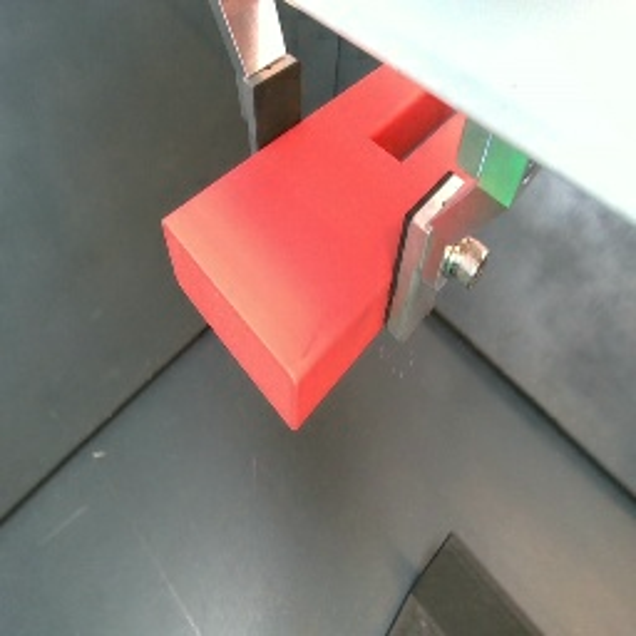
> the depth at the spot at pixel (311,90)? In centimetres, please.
35.0 cm
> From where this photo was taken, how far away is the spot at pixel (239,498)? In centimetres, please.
26.5 cm
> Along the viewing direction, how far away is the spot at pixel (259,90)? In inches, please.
5.7 in
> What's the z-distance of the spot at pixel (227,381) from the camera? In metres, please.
0.301 m
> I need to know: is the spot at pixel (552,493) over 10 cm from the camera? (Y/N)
Y
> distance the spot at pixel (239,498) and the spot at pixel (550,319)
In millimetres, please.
250 mm
